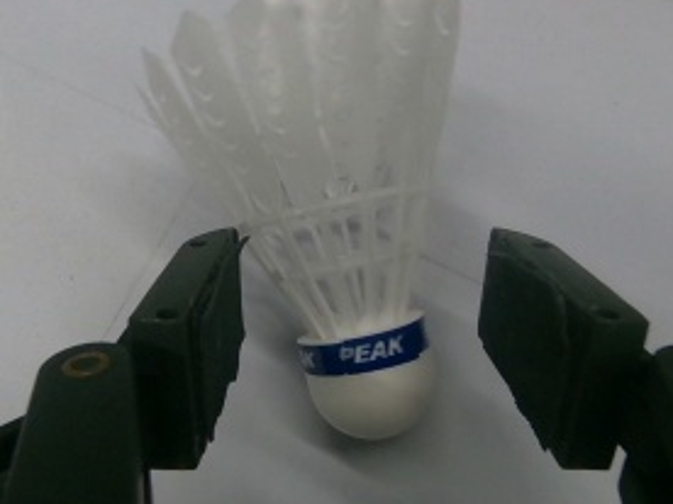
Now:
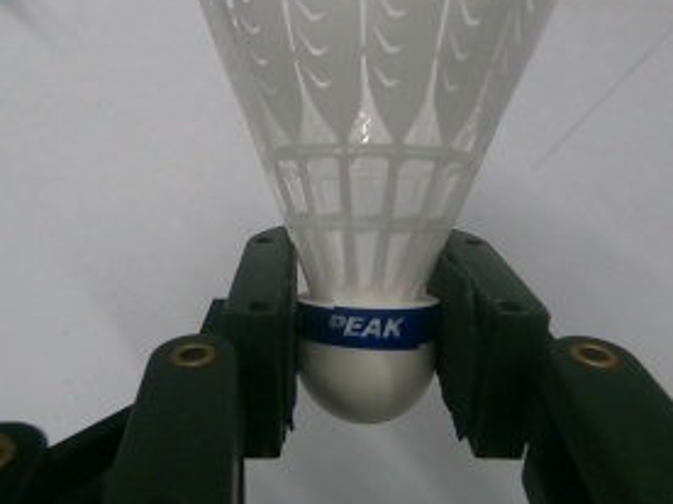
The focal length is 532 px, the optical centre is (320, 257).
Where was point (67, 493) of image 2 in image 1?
on the gripper
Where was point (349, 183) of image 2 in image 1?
moved
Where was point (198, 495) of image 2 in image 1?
on the gripper
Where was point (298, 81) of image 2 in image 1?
moved
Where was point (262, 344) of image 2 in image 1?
on the gripper
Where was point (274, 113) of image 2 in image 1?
moved
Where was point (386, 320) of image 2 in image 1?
moved
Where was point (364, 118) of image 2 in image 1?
moved
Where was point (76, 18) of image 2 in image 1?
out of view
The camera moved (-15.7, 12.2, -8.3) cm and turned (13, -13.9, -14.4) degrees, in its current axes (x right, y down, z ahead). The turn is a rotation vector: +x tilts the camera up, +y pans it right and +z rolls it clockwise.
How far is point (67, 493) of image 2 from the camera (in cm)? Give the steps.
In image 1: it moves with the camera, so can't triangulate
Depth ≈ 6.3 cm
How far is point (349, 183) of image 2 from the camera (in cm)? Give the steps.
In image 1: it moved, so can't triangulate
Depth ≈ 6.8 cm
